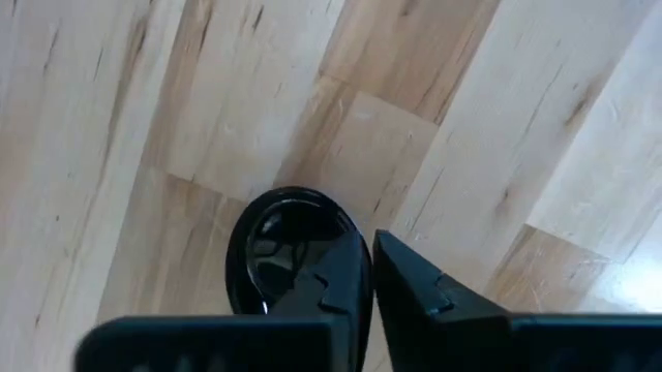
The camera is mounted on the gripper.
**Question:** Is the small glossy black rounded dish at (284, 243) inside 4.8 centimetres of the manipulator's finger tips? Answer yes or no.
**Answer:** yes

